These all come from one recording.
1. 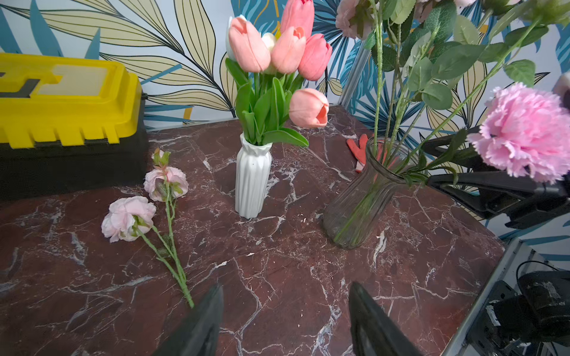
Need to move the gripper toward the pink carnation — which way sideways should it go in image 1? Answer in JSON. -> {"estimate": "right"}
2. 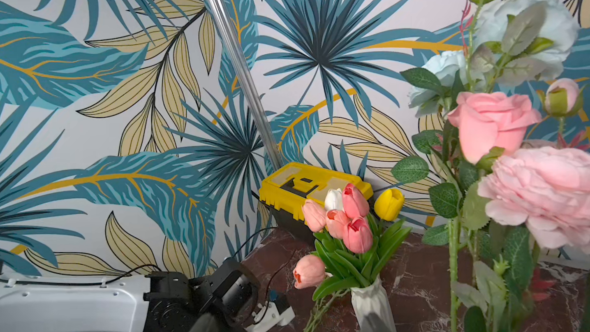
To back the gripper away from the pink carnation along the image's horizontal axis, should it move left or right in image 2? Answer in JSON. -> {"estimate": "left"}
